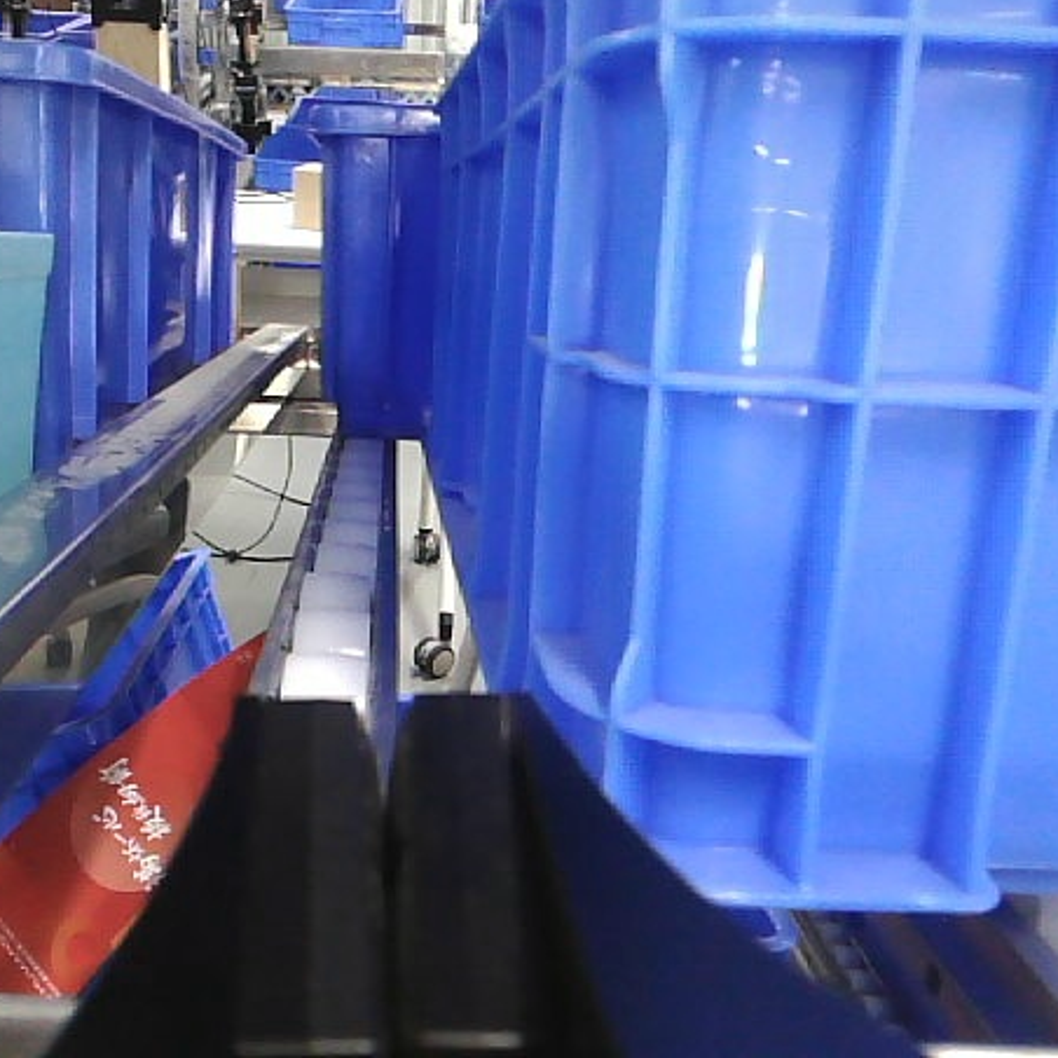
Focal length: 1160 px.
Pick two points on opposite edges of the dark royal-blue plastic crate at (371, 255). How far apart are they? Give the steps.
Physical size ≈ 18.8 cm
Endpoints: (371, 101), (371, 436)
Size in pixels = 436 - 101 = 335 px
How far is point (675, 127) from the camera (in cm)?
17.8
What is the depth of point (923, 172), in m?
0.18
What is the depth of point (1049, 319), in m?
0.18
